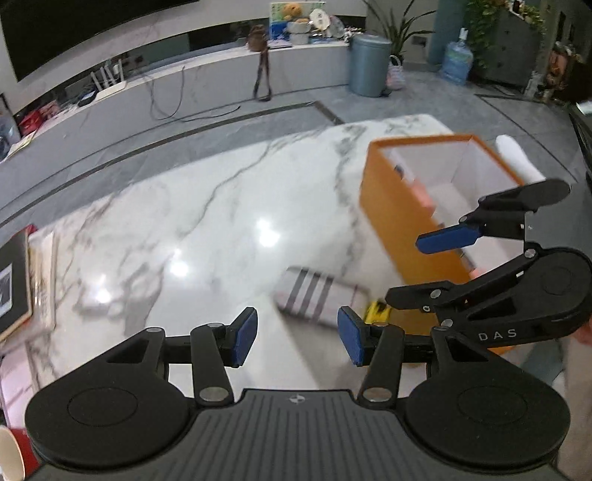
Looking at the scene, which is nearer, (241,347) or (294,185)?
(241,347)

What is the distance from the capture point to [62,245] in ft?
1.249

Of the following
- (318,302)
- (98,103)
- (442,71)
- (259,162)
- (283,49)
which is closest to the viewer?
(318,302)

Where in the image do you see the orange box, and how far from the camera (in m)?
(407, 225), 0.297 m

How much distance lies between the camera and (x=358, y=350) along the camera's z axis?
0.331ft

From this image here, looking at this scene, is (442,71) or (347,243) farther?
(442,71)

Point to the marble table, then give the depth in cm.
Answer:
(206, 229), 39.3 cm

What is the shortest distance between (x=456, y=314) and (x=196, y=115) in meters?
1.648

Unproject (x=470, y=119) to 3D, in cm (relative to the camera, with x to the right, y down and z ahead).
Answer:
(116.6, -82.0, 147.7)

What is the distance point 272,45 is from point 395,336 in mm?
1758

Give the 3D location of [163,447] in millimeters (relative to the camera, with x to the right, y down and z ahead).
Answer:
(-26, 39, 38)

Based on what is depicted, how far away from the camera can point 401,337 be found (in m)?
0.089

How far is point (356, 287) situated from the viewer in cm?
31.3

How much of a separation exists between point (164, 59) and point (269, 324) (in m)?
1.754

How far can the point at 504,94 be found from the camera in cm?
198.8

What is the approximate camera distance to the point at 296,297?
306mm

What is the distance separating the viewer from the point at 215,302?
324 mm

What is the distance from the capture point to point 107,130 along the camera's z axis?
4.031ft

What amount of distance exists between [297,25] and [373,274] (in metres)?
1.659
